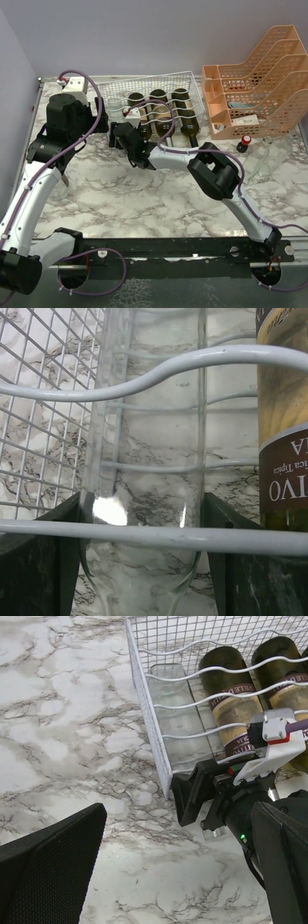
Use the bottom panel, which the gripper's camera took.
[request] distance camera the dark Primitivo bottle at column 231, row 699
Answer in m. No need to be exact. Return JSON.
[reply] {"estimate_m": 0.38}
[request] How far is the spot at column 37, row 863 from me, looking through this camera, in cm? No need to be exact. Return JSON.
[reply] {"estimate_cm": 9}
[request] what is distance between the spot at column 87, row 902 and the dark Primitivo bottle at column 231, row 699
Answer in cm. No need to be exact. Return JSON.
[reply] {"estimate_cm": 34}
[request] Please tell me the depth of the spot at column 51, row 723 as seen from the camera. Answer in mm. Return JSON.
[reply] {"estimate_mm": 456}
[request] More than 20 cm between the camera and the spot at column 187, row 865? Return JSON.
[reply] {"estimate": true}
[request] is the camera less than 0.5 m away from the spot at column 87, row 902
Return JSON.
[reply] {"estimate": true}
